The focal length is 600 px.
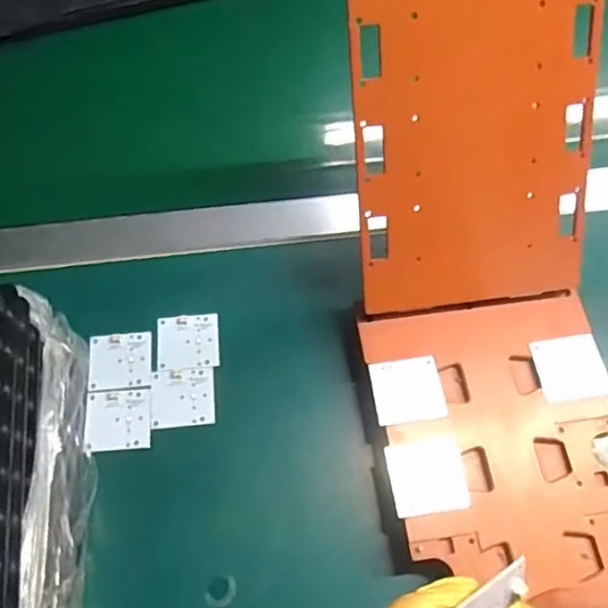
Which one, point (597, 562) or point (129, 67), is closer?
point (597, 562)

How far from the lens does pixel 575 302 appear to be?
1.482ft

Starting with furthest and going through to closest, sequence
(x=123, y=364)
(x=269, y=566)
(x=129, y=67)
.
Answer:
(x=129, y=67)
(x=123, y=364)
(x=269, y=566)

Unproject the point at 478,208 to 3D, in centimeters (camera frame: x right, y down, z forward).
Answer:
(12.1, -6.6, 41.6)

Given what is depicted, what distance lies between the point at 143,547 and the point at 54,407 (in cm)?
11.8

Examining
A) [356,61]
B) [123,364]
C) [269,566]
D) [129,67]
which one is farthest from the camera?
[129,67]

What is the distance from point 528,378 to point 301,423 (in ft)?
0.552

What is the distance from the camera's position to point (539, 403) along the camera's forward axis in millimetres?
424

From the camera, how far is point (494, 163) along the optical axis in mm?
406

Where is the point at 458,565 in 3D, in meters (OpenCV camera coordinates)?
(0.097, 0.164, 0.382)

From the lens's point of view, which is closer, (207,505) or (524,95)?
(524,95)

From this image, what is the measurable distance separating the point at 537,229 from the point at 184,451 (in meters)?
0.298

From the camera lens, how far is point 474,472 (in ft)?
1.320

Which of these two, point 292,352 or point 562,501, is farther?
point 292,352

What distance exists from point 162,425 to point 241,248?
0.546 ft

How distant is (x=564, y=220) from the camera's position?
42.4cm

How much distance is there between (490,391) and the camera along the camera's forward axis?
42.6 centimetres

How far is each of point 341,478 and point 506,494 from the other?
113mm

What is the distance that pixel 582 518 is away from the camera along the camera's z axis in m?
0.394

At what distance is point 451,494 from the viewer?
395mm

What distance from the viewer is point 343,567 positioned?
0.412m

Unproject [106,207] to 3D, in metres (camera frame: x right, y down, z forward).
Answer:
(-0.250, -0.122, 0.763)

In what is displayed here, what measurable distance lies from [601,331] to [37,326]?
0.415m
